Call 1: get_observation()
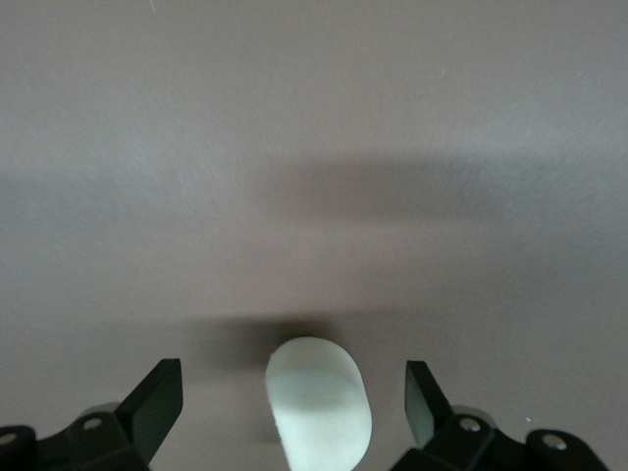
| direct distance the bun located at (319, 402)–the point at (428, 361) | 6.8 centimeters |
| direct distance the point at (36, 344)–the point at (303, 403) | 14.1 centimeters |
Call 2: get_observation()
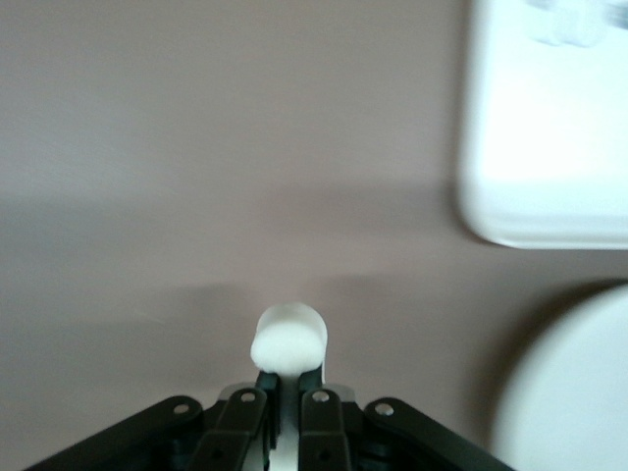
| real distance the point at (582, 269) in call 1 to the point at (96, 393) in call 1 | 26.3 centimeters |
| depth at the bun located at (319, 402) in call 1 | 16.8 centimeters |
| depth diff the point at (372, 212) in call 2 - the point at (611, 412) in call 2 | -4.3 centimeters |
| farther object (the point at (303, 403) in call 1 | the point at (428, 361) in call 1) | The point at (428, 361) in call 1 |
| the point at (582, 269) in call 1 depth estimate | 19.7 centimeters |
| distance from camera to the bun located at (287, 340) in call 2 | 13.2 centimeters |
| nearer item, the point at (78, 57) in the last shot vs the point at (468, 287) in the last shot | The point at (78, 57) in the last shot |
